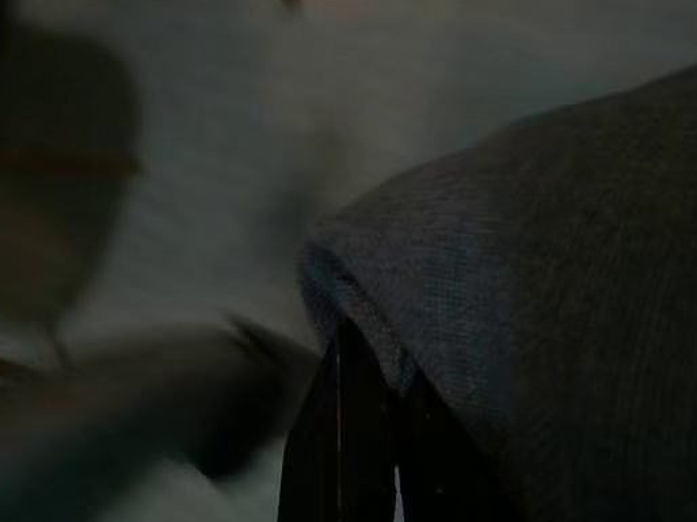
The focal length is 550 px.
> Tell me if the spot at (156, 236) is beyond 50 centimetres from the camera. Return a boolean.
true
> Checking: how far is the spot at (430, 217) from my camera right now?
8.5 centimetres
> How far is the spot at (654, 182) from where the picture was taken?
7.5 centimetres
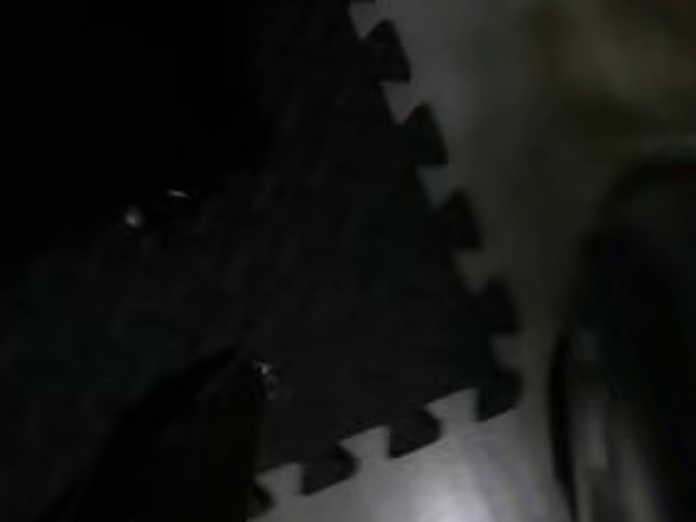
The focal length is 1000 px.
> Tell me if the spot at (280, 104) is beyond 30 centimetres from the camera. Return a boolean.
true
> Checking: how far is the spot at (361, 398) from my camera right now?
57.5 centimetres
> How far is the spot at (55, 261) from where the picture was taken?
58.2 centimetres
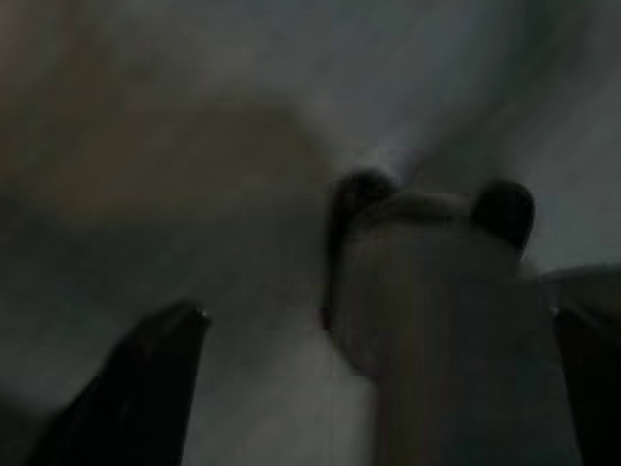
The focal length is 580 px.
> Tell me if the spot at (521, 179) is beyond 100 centimetres from the camera. Return a boolean.
false
> Checking: how far is the spot at (363, 0) from my camera right now?
56.5 centimetres
> How far is the spot at (199, 103) from where the picture was taken?
57.9 centimetres
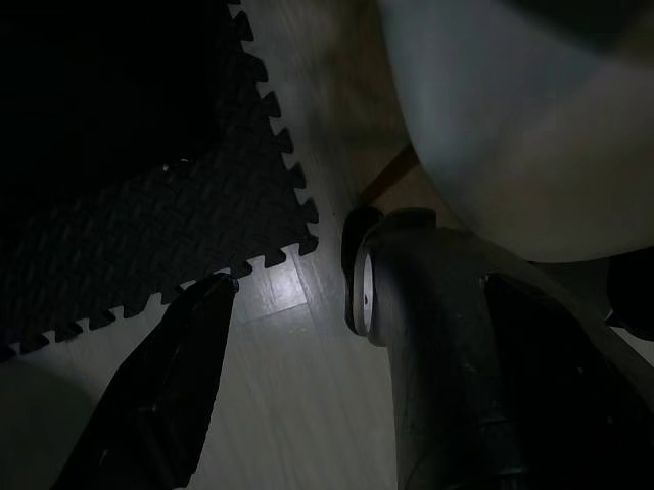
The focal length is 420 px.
> Tell me if the spot at (11, 356) is beyond 40 centimetres from the camera. Return a boolean.
true
> Checking: how far is the spot at (299, 71) from my camera right now?
58.9 centimetres
> How far is the spot at (107, 338) from where the picture was taken?
61.8 centimetres
